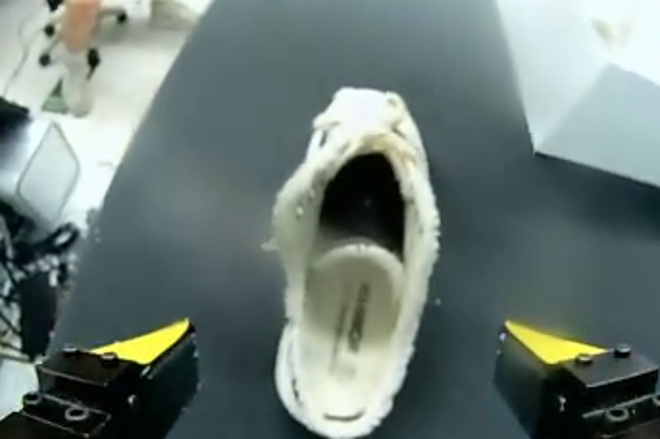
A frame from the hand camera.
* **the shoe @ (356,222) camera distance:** 0.252 m
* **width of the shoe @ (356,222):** 0.084 m
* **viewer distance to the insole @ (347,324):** 0.257 m
